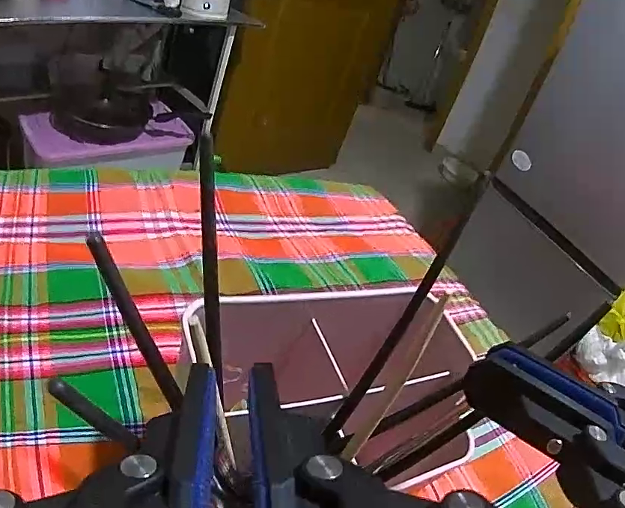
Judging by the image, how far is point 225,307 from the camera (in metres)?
0.205

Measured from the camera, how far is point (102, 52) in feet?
4.395

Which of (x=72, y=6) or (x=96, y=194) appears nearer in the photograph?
(x=96, y=194)

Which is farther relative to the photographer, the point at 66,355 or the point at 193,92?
the point at 193,92

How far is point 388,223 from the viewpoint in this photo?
615mm

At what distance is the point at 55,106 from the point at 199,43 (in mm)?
551

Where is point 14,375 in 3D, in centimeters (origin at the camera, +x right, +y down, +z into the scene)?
(-19.7, 8.3, 25.4)

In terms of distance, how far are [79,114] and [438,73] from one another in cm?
337.6

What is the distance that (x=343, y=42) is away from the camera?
5.955 ft

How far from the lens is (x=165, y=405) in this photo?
0.942 ft

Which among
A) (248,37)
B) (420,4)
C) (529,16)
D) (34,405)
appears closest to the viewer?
(34,405)

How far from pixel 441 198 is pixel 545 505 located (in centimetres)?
239.8

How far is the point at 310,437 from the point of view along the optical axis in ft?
0.298

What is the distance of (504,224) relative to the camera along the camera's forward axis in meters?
1.217

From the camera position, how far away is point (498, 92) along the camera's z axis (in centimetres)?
273.5

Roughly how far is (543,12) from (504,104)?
685 mm

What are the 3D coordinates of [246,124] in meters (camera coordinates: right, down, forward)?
(-0.247, -0.504, 1.729)
